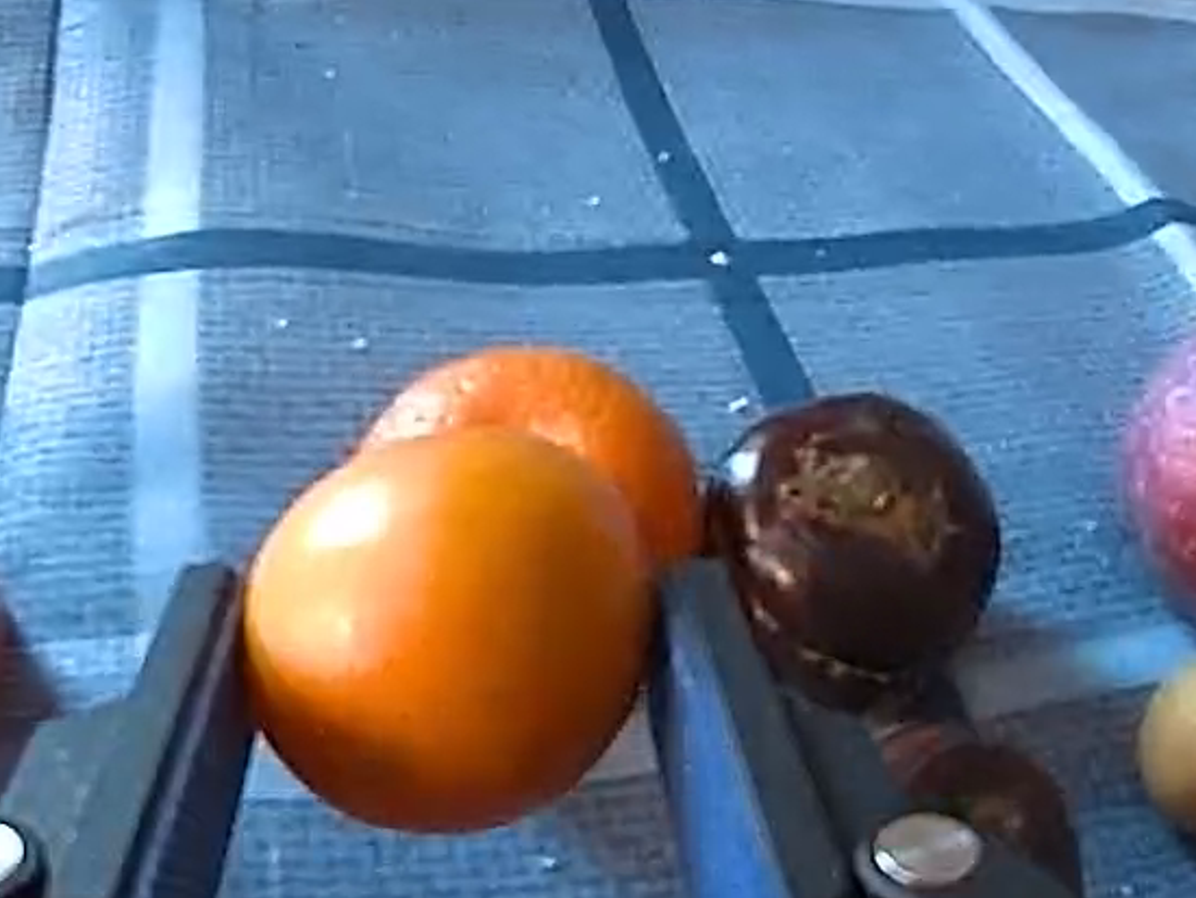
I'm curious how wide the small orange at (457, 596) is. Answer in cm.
About 3.4 centimeters across.
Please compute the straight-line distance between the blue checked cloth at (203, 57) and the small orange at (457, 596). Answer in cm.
Best guess: 20.1 centimeters.
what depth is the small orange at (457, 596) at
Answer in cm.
It's roughly 10.1 centimeters from the lens.
